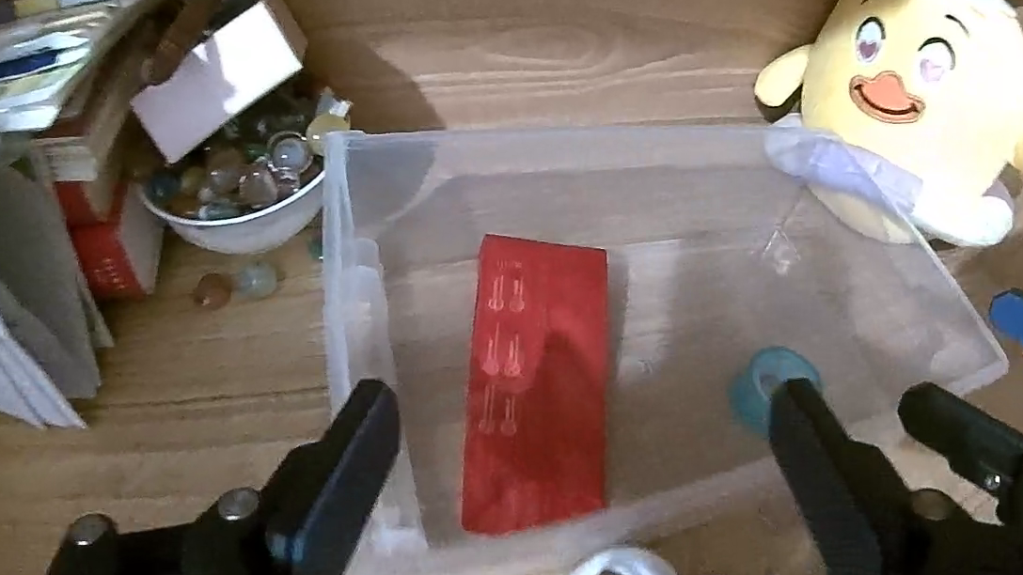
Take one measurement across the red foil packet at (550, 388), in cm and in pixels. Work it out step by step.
Actual size ≈ 5.5 cm
Endpoints: (467, 384), (607, 392)
Apparent size = √((607 - 467)² + (392 - 384)²) = 140 px
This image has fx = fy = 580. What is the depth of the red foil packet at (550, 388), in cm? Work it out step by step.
Depth = focal length × actual size / apparent size = 580 × 5.5 / 140 = 22.8 cm
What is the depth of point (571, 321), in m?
0.236
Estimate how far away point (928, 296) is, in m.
0.242
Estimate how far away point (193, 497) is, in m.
0.169
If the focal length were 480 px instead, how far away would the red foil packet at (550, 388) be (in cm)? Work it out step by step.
Depth = focal length × actual size / apparent size = 480 × 5.5 / 140 = 18.9 cm
